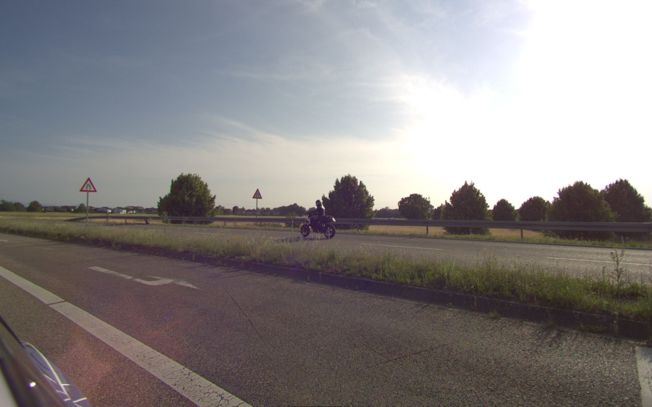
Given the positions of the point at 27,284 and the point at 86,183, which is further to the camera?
the point at 86,183

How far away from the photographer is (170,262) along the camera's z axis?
9477 millimetres

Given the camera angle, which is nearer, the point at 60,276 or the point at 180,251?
the point at 60,276

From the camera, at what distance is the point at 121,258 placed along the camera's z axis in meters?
10.7

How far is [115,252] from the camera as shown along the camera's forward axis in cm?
1213

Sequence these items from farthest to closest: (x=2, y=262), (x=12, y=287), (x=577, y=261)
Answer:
(x=2, y=262) > (x=577, y=261) > (x=12, y=287)

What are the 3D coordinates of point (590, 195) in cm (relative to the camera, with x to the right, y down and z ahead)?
(2793, -68, 3515)

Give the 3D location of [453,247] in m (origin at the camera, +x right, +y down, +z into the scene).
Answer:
(4.66, 1.53, 11.90)

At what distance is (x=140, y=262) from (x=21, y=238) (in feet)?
50.2

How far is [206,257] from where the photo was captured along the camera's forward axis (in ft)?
31.1

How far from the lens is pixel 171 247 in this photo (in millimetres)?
11135

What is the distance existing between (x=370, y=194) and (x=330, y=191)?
3.79 metres

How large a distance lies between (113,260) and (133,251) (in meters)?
1.59

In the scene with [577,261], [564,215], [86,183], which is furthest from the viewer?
[564,215]

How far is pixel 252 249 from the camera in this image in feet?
29.8

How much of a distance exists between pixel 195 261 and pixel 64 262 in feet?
13.8

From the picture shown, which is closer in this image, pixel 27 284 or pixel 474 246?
pixel 27 284

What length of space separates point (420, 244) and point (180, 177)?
30.5 m

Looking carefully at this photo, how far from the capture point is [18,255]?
38.6 feet

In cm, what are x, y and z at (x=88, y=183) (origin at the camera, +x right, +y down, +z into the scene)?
(-1188, -92, 1731)

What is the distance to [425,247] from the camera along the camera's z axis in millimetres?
11835

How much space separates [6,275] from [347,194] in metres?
25.5

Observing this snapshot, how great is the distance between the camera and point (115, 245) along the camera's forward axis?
43.0 ft
